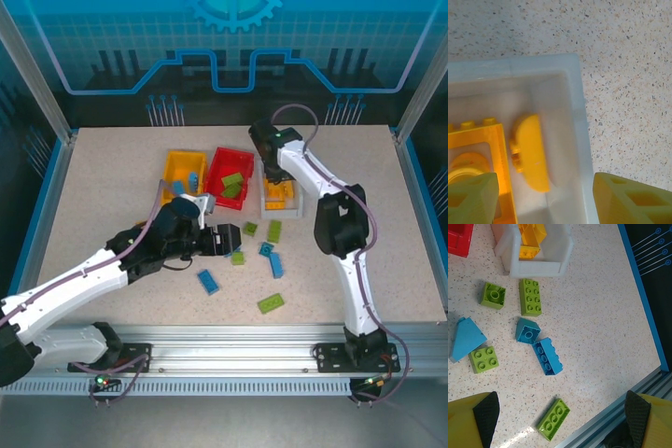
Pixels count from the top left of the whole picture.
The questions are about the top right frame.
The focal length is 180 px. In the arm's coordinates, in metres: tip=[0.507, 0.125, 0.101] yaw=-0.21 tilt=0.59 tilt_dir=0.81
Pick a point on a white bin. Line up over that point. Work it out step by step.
White bin: pixel (577, 116)
Going straight down, the gripper lands at: (523, 161)
Error right in the picture ≈ 0.021 m
Error up in the picture ≈ 0.033 m
Picture right, in the arm's axes = (cos(yaw), sin(yaw)) = (cos(-0.21), sin(-0.21)) = (0.978, -0.208)
Picture up, in the arm's axes = (-sin(yaw), cos(yaw)) = (0.208, 0.978)
Move = error right · picture right + error up · picture up = 0.021 · (0.978, -0.208) + 0.033 · (0.208, 0.978) = (0.027, 0.028) m
New position = tip + move = (0.507, 0.125) + (0.027, 0.028) = (0.534, 0.153) m
Distance to move = √(0.027² + 0.028²) = 0.039 m
Lined up before the move (within 0.02 m)? 0.039 ≥ 0.02, so no
